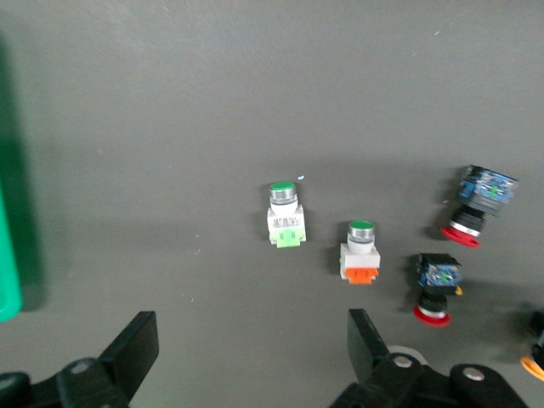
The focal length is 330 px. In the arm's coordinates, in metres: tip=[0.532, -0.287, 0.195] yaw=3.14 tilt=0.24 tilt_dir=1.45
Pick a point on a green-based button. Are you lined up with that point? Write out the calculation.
Green-based button: pixel (286, 214)
Spot straight below the gripper: (268, 214)
Error right in the image ≈ 0.018 m
Error up in the image ≈ 0.001 m
Image right, in the arm's axes = (cos(yaw), sin(yaw)) = (cos(3.14), sin(3.14)) = (-1.000, 0.002)
Image up, in the arm's axes = (-sin(yaw), cos(yaw)) = (-0.002, -1.000)
Move = error right × image right + error up × image up = 0.018 × (-1.000, 0.002) + 0.001 × (-0.002, -1.000) = (-0.018, -0.001) m
Target = tip + move = (0.532, -0.287) + (-0.018, -0.001) = (0.514, -0.288) m
Length of the move = √((-0.018)² + (-0.001)²) = 0.018 m
Lined up (within 0.02 m)? 0.018 < 0.02, so yes
